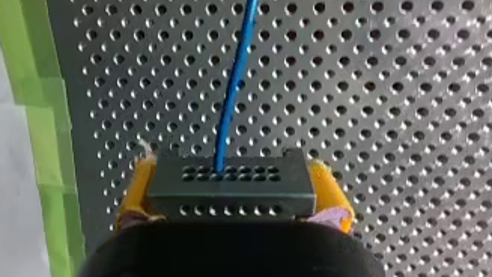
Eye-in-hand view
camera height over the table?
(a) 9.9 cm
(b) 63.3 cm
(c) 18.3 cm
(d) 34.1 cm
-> (d)
